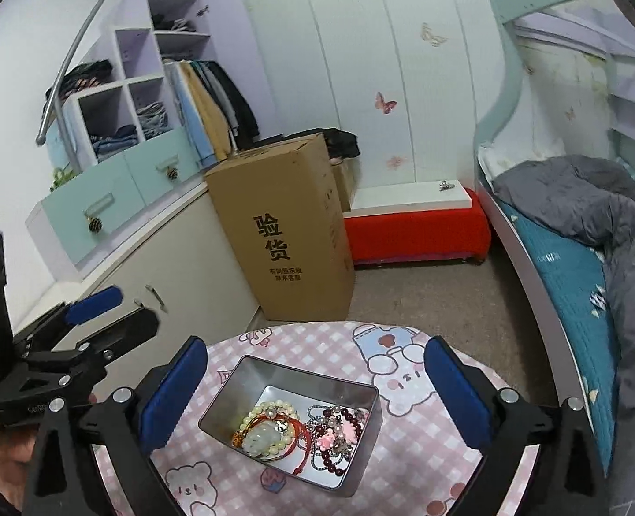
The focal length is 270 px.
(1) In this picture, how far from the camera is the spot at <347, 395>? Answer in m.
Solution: 0.23 metres
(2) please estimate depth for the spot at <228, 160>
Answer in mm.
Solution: 1122 millimetres
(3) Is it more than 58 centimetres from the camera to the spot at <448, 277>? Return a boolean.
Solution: True
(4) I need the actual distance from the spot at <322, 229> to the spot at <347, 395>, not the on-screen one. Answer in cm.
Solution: 84 centimetres
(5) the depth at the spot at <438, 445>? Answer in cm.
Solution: 19 centimetres
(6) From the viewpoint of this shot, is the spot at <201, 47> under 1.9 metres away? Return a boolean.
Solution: True
